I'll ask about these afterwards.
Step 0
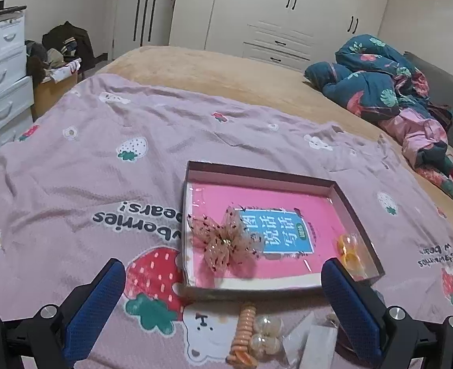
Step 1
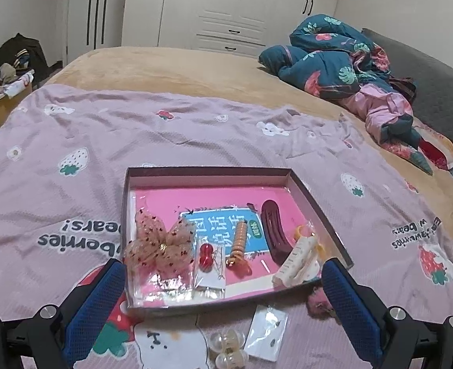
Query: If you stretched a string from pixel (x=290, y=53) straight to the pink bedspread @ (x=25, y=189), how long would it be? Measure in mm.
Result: 1413
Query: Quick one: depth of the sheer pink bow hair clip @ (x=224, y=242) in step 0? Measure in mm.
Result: 310
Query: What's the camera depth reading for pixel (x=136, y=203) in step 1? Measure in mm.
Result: 356
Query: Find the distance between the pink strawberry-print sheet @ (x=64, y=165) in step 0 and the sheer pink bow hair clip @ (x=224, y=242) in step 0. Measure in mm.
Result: 304
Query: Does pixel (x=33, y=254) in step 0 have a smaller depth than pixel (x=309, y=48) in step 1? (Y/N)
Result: Y
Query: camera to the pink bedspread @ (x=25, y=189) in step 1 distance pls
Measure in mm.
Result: 300
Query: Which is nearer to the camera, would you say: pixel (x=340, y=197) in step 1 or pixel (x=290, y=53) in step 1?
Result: pixel (x=340, y=197) in step 1
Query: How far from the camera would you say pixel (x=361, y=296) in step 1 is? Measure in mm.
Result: 78
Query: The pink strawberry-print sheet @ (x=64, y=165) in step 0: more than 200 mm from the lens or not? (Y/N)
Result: Y
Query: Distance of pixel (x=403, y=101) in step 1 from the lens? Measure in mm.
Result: 805
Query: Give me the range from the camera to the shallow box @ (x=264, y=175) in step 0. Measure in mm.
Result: 441
